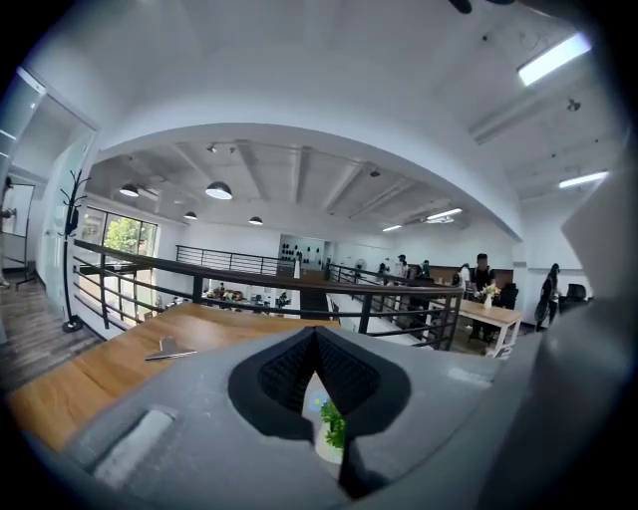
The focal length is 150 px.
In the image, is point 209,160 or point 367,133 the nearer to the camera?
point 367,133

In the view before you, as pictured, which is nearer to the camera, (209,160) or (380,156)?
(380,156)

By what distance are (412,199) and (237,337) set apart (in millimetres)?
6043

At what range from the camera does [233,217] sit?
266.43 inches

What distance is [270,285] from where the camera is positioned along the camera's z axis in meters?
1.052

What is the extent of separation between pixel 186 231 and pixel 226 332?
28.850 feet

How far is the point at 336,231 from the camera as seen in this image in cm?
781.0

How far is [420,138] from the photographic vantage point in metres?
1.295

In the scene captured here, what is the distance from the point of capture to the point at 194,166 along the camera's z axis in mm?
3454

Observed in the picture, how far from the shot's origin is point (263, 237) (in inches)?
291.40

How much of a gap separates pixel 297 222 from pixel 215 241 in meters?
4.331

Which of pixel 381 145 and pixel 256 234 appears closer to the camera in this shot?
pixel 381 145

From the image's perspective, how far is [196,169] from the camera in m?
3.665

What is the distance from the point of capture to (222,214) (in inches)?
261.28

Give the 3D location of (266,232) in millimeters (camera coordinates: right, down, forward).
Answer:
(-2620, -1090, 7432)

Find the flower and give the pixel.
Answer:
(331, 428)

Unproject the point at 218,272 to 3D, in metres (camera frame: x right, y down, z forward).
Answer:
(-0.728, 0.137, 0.988)

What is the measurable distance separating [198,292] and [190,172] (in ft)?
18.657
